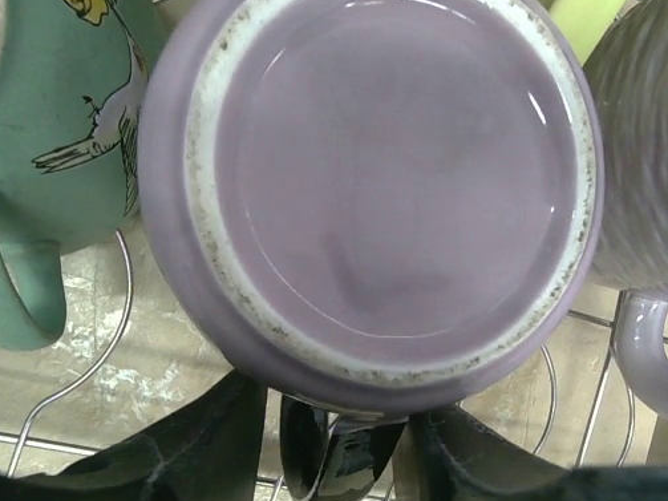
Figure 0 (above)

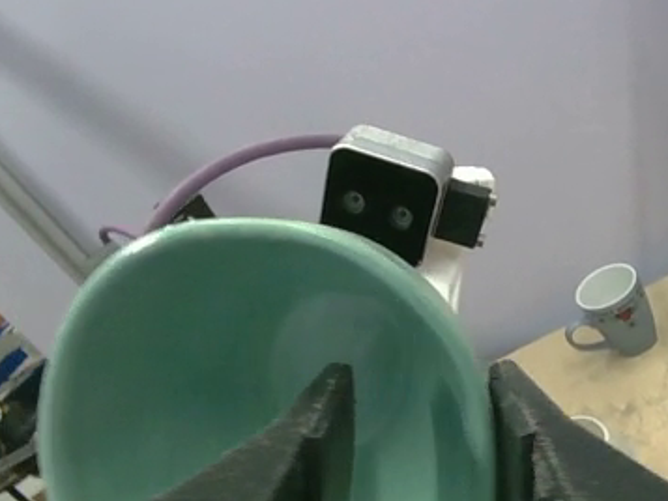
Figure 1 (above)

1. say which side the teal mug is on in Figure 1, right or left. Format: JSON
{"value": "left"}
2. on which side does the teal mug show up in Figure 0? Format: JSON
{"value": "left"}
